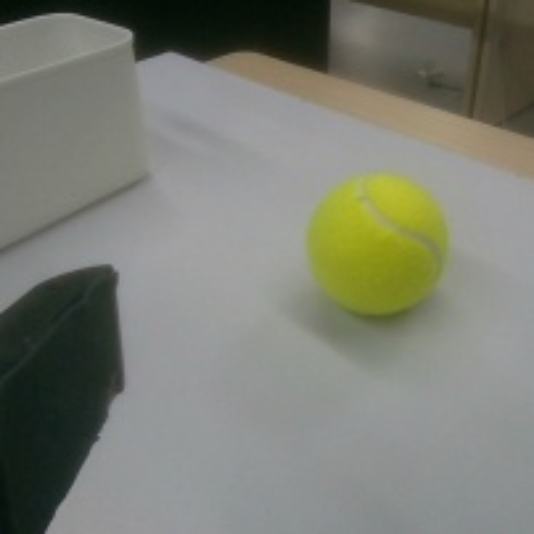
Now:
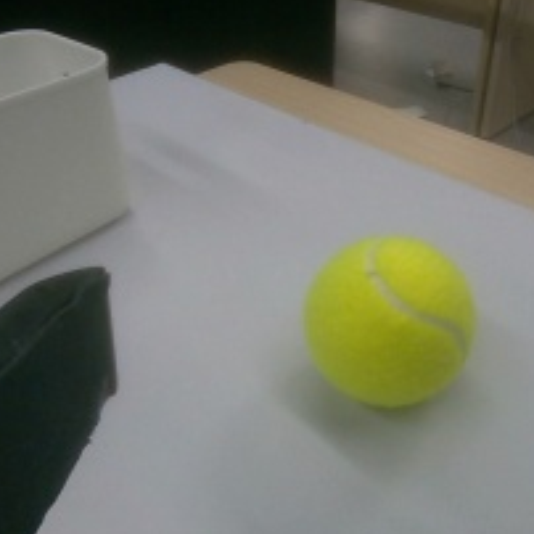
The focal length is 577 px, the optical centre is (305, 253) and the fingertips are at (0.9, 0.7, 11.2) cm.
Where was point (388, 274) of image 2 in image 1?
[375, 198]
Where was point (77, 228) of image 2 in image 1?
[99, 190]
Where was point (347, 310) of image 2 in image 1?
[341, 227]
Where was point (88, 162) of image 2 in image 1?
[115, 127]
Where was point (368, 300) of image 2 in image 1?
[359, 218]
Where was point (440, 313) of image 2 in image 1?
[418, 229]
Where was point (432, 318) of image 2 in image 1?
[411, 232]
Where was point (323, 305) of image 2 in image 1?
[322, 226]
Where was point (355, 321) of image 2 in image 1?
[347, 235]
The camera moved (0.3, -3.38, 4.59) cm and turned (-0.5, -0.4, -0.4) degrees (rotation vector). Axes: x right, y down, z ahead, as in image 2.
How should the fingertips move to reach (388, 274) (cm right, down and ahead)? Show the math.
Same point in image 1: (375, 198)
Lens distortion: small
Corrected for the turn = (375, 198) rotated by (0.5, 0.4, 0.4) degrees = (380, 193)
Disparity in y = 193 - 274 = -81 px
Pixels from centre = 193 - 253 = -60 px
Depth = (focal length · move down - pixels from centre · move ahead) / disparity = (577 · (-3.38) - (-60) · 4.59) / (-81) = (-1950.26 - (-275.4)) / (-81) = -1674.86 / (-81) = 20.7 cm
Right of the camera = (x - centre x) · depth / focal length = (388 - 305) · 20.7 / 577 = 3.0 cm
Down from the camera = (y - centre y) · depth / focal length = (274 - 253) · 20.7 / 577 = 0.8 cm
Offset = (right, down, depth) - fingertips = (3.0, 0.8, 20.7) - (0.9, 0.7, 11.2) = (2.1, 0.1, 9.5) cm
Between the fingers? no
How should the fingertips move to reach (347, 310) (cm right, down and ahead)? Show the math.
Same point in image 1: (341, 227)
Lens distortion: small
Corrected for the turn = (341, 227) rotated by (0.5, 0.4, 0.4) degrees = (345, 222)
Disparity in y = 222 - 310 = -88 px
Pixels from centre = 222 - 253 = -31 px
Depth = (focal length · move down - pixels from centre · move ahead) / disparity = (577 · (-3.38) - (-31) · 4.59) / (-88) = (-1950.26 - (-142.29)) / (-88) = -1807.97 / (-88) = 20.5 cm
Right of the camera = (x - centre x) · depth / focal length = (347 - 305) · 20.5 / 577 = 1.5 cm
Down from the camera = (y - centre y) · depth / focal length = (310 - 253) · 20.5 / 577 = 2.0 cm
Offset = (right, down, depth) - fingertips = (1.5, 2.0, 20.5) - (0.9, 0.7, 11.2) = (0.6, 1.3, 9.3) cm
Between the fingers? no
